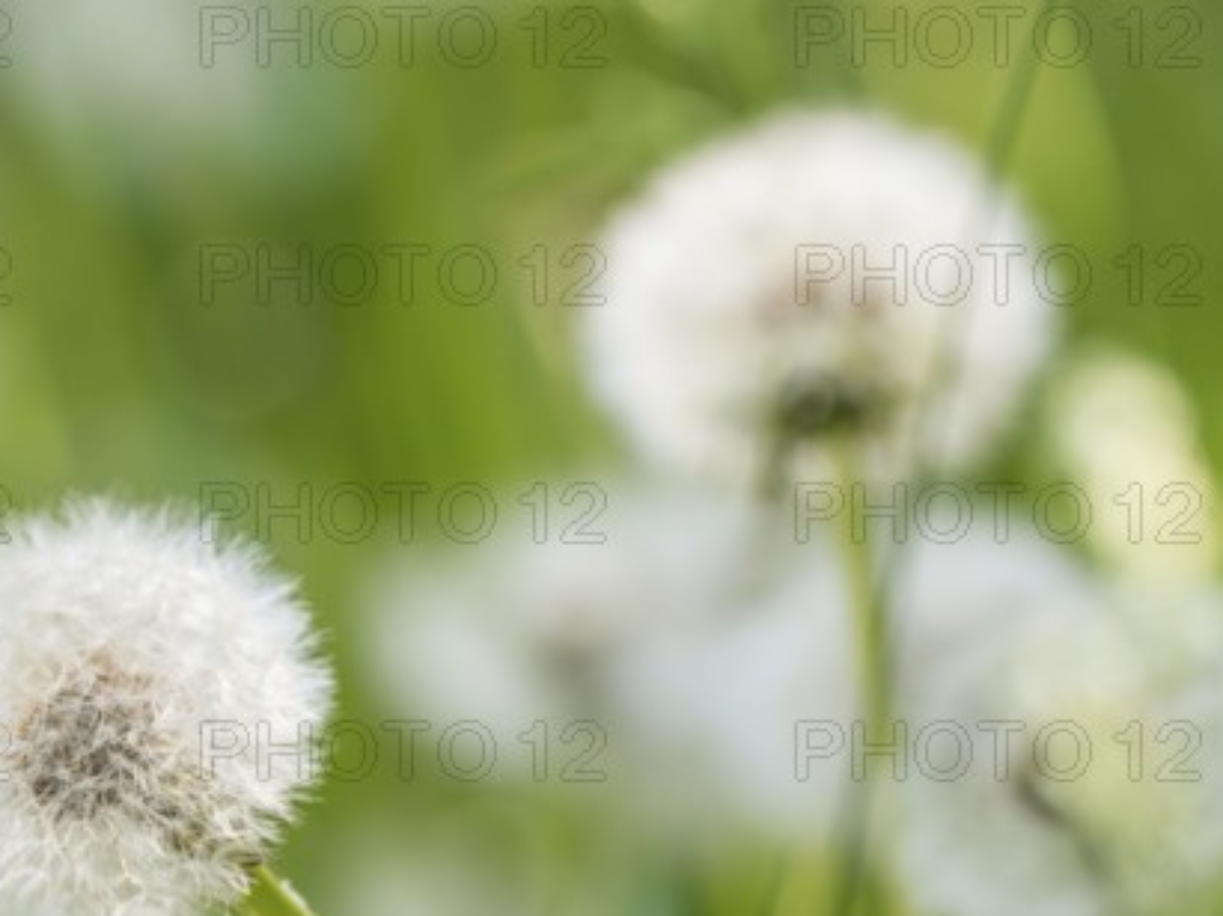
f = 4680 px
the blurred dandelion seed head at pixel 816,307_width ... 0.050 m
